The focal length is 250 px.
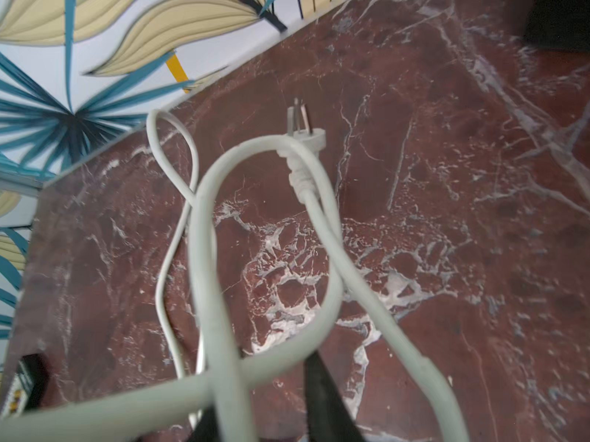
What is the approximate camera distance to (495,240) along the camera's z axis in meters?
0.162

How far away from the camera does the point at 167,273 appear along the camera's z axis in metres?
0.275

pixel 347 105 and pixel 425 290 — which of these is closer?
pixel 425 290

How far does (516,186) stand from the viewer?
16.3 cm

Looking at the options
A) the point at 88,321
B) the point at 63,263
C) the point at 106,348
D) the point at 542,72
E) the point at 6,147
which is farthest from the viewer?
the point at 6,147

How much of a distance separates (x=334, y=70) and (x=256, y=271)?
0.189m

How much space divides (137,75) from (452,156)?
1.277 ft

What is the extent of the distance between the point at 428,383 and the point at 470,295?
0.055 meters

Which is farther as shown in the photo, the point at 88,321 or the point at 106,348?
the point at 88,321

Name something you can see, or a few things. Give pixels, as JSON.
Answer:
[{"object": "cord", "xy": [208, 249]}, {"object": "plug", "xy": [304, 133]}]

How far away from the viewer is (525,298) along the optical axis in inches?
5.96

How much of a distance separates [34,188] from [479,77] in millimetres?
823

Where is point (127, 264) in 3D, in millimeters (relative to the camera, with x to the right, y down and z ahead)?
(-222, 54, 310)

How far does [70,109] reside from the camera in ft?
1.186

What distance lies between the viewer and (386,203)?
0.630ft

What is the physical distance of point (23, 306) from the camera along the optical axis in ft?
1.376

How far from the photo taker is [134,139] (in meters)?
0.365

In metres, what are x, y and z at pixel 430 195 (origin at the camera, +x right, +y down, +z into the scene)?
(0.092, -0.017, 0.181)
